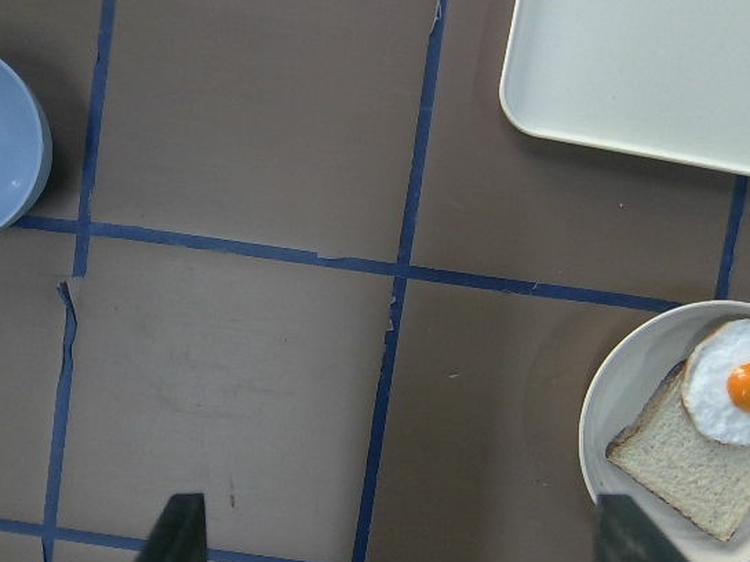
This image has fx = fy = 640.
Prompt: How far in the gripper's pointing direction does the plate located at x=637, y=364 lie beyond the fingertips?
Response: 31.4 cm

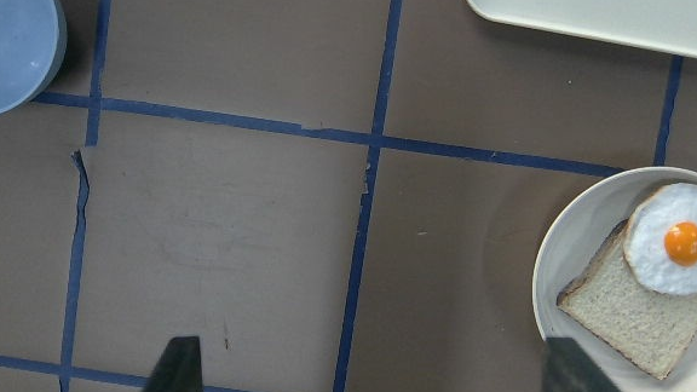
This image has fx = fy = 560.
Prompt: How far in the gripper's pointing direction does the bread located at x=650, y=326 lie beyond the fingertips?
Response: 29.7 cm

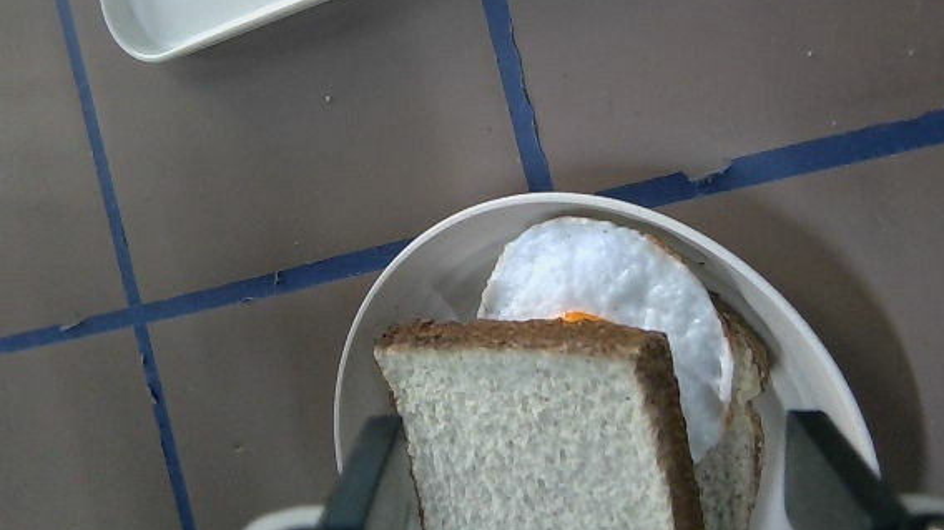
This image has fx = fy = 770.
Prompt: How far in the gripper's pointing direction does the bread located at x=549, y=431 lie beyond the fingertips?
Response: 8.3 cm

